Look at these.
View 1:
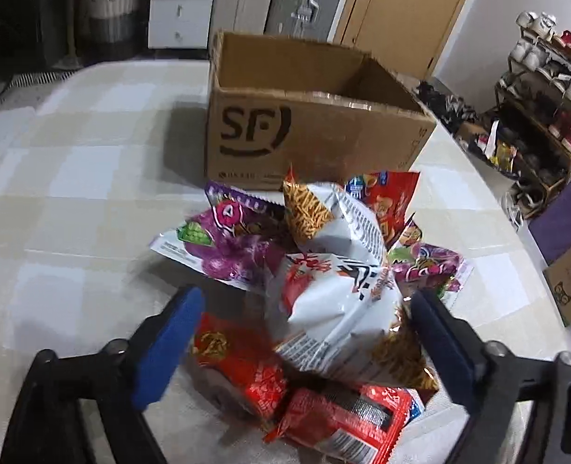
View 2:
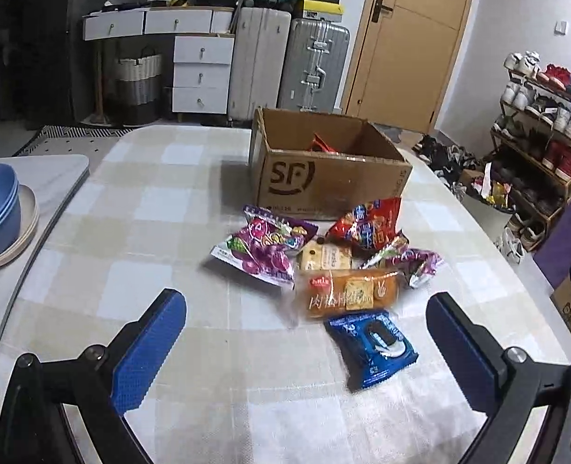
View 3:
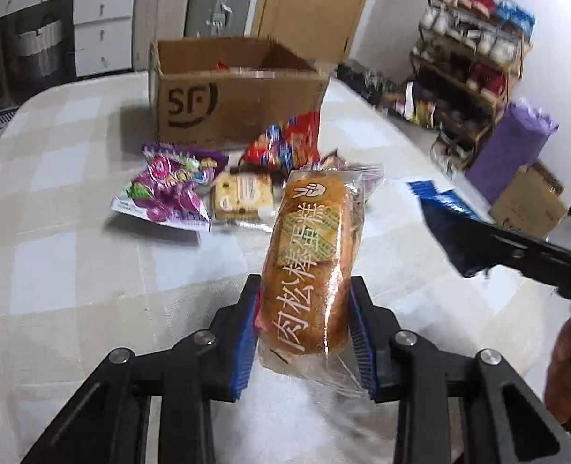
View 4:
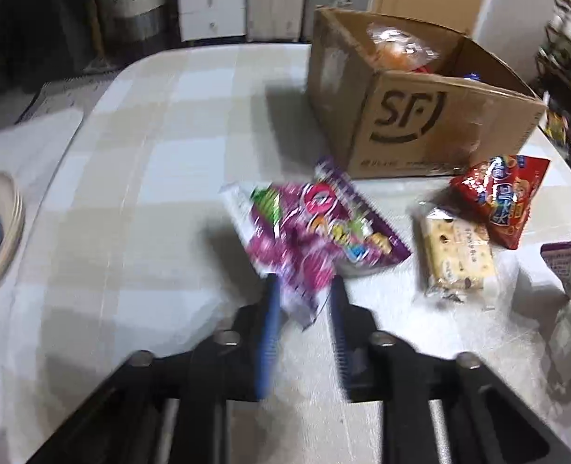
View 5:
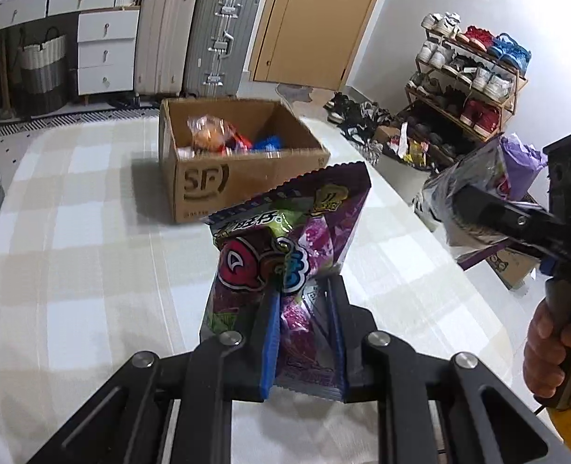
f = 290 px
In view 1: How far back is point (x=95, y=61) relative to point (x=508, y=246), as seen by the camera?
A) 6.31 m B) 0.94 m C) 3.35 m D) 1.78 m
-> B)
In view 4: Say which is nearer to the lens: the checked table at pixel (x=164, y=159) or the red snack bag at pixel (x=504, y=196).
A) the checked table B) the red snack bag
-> B)
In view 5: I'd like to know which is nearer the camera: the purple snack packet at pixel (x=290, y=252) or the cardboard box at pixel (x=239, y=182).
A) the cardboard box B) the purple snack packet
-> B)
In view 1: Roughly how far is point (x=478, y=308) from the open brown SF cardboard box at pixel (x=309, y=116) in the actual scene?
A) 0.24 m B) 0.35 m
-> A)
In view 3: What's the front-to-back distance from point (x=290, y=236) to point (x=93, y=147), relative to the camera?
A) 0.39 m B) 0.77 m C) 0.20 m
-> C)
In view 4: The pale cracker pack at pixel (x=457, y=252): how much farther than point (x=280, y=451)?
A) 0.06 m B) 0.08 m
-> A)
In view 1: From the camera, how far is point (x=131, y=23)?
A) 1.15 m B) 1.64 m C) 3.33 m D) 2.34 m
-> A)
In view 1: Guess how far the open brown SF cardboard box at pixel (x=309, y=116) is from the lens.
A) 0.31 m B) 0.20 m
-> B)
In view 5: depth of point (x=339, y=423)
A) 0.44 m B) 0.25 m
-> B)
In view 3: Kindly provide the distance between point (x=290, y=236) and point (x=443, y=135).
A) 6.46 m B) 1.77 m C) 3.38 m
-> B)
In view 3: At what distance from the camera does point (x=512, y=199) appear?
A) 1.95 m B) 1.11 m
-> B)
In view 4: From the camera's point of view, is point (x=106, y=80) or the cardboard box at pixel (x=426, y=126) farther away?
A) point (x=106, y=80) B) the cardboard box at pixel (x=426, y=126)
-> A)
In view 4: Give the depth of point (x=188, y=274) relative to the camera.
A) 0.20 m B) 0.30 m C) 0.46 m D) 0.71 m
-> A)
